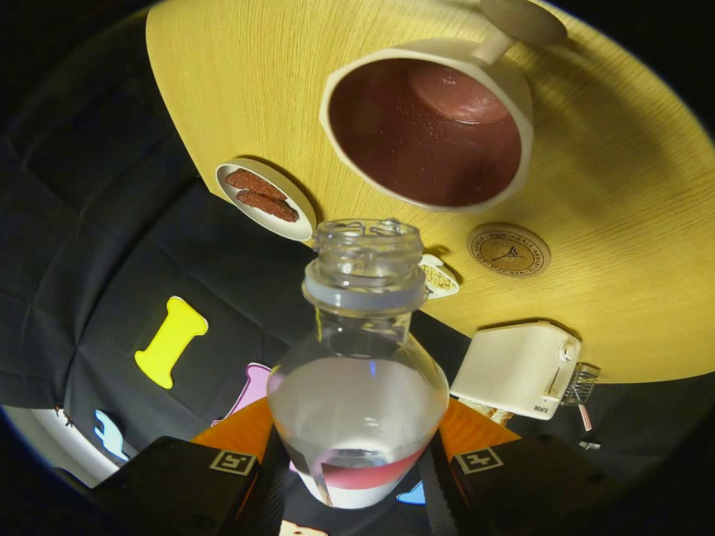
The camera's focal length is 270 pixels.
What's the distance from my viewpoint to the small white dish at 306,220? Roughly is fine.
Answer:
Around 43 centimetres.
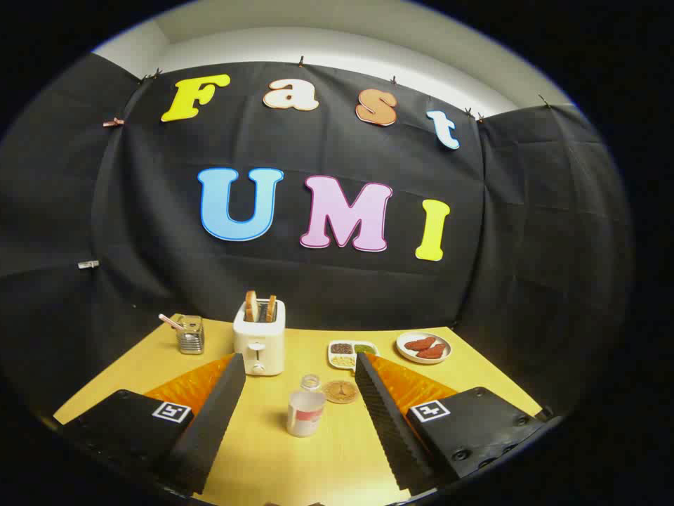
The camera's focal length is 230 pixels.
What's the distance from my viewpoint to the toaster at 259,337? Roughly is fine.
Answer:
Around 44 centimetres.
